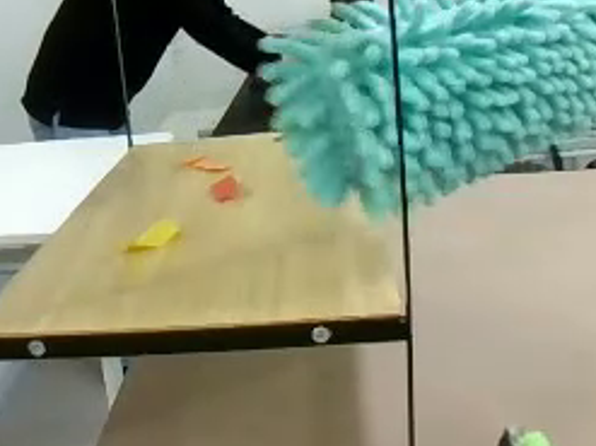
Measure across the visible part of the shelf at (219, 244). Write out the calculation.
Physical size ≈ 20.1 cm
Opposite edges: (35, 254), (402, 236)
Apparent size = √((402 − 35)² + (254 − 236)²) = 367 px
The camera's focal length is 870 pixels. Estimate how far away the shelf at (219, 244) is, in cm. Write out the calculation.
Depth = focal length × physical size / apparent size = 870 × 20.1 / 367 = 47.6 cm
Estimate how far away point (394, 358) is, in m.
0.667
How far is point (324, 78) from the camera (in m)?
0.388
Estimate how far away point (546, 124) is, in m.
0.429
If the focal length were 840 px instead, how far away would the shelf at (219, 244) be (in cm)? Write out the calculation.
Depth = focal length × physical size / apparent size = 840 × 20.1 / 367 = 46.0 cm
